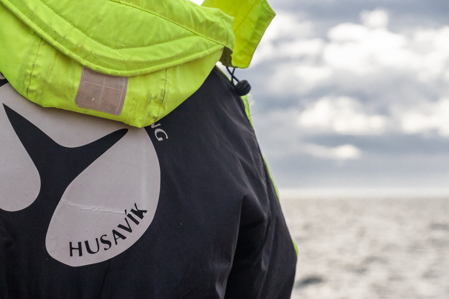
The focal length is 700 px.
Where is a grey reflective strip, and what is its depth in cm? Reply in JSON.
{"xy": [101, 92], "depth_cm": 74.5}
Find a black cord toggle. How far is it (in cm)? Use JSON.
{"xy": [240, 85], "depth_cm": 100.6}
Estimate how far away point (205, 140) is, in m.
0.854
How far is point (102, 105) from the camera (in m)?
0.748
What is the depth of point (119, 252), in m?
0.752
